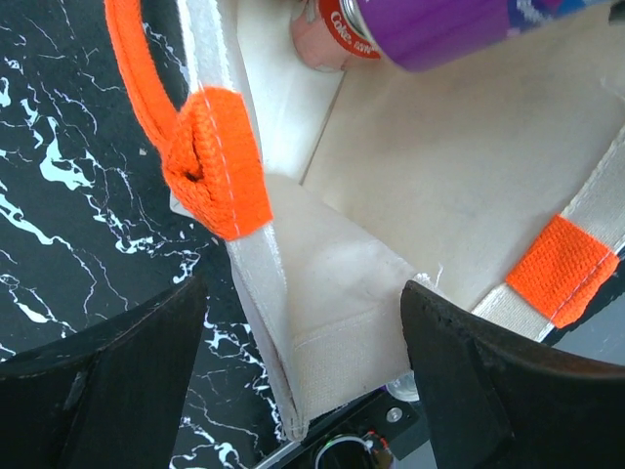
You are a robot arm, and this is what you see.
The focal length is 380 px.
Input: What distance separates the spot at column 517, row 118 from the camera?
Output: That's 20.0cm.
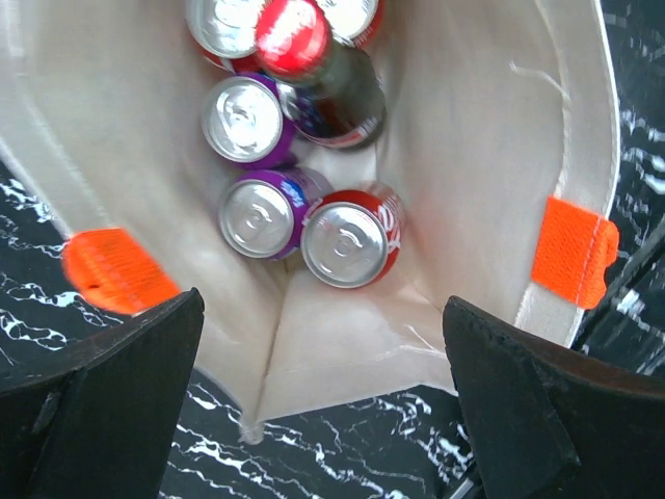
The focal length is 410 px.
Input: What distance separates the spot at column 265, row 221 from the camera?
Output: That's 28.2cm.
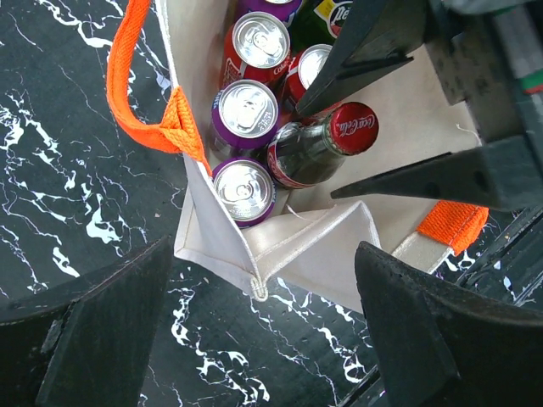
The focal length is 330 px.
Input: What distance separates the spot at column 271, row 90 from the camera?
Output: That's 34.1cm.
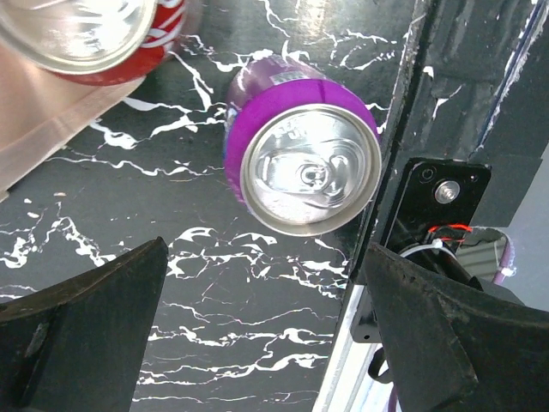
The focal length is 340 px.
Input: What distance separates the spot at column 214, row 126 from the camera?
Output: That's 22.8cm.
